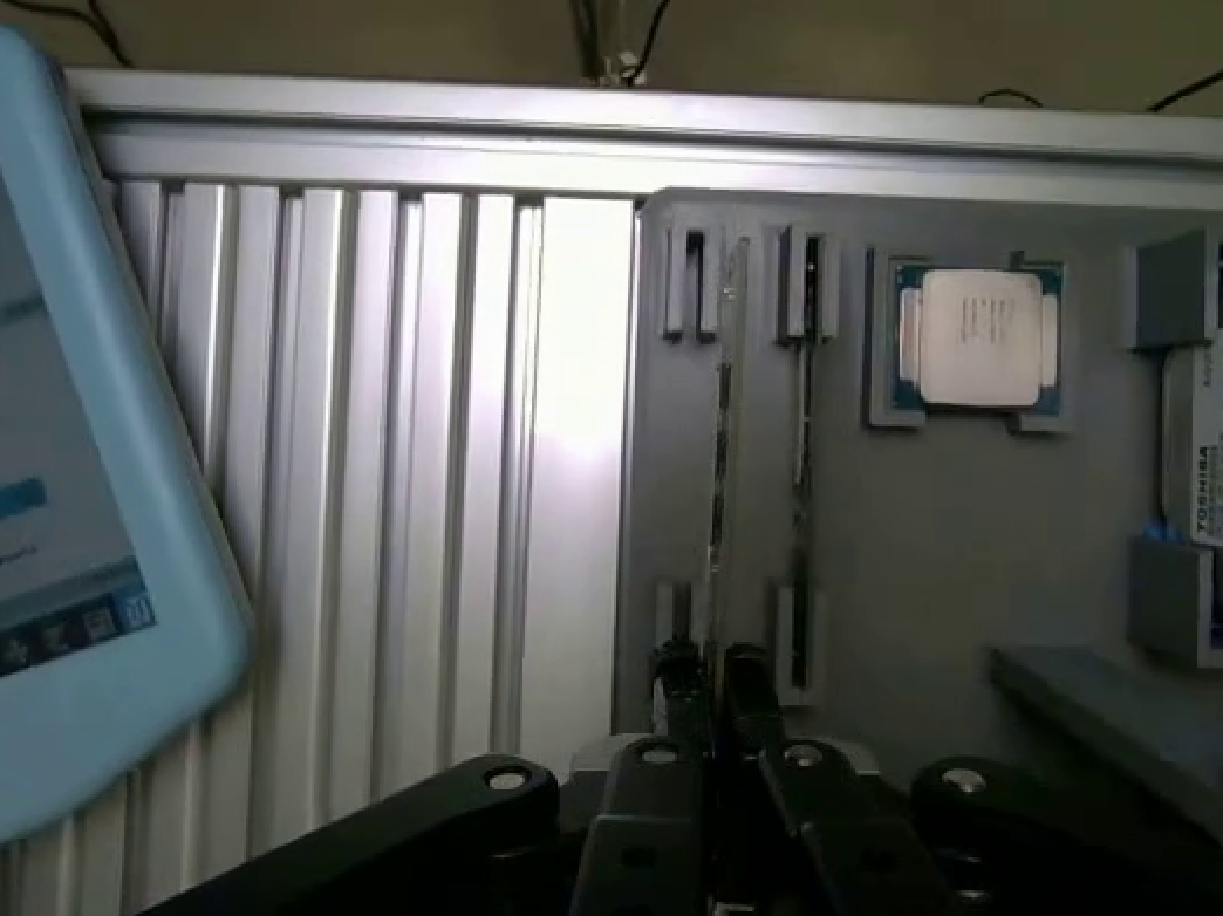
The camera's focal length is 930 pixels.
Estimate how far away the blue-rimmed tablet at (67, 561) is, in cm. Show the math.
Real size ≈ 20.9 cm
Edge pixels: (67, 97), (67, 814)
Size in pixels = 814 - 97 = 717 px
Depth = focal length * real size / size in pixels = 930 * 20.9 / 717 = 27.1 cm
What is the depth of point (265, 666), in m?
0.300
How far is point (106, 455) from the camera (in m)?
0.262
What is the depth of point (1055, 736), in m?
0.290
